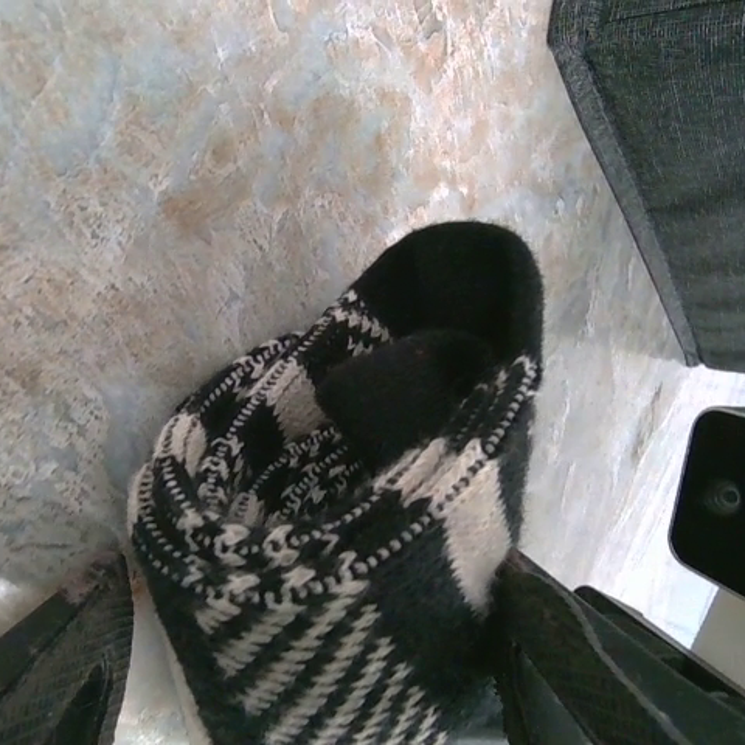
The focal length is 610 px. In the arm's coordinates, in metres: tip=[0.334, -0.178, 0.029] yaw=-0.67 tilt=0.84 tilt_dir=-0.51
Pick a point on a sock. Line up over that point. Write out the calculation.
Sock: at (292, 593)
Spot straight below the gripper: (212, 527)
Gap right in the image ≈ -0.019 m, ignoring height (the point only appears right of the landing spot because of the viewpoint)
Gap up in the image ≈ 0.018 m, ignoring height (the point only appears below the landing spot because of the viewpoint)
Image right, in the arm's axes = (cos(yaw), sin(yaw)) = (cos(-0.67), sin(-0.67)) = (0.784, -0.621)
Image up, in the arm's axes = (-sin(yaw), cos(yaw)) = (0.621, 0.784)
Move = gap right · image right + gap up · image up = -0.019 · (0.784, -0.621) + 0.018 · (0.621, 0.784) = (-0.004, 0.026) m
Target = tip + move = (0.334, -0.178) + (-0.004, 0.026) = (0.330, -0.152) m
Distance to move = √((-0.004)² + 0.026²) = 0.026 m
Lined up to begin with (within 0.02 m)? 0.026 ≥ 0.02, so no
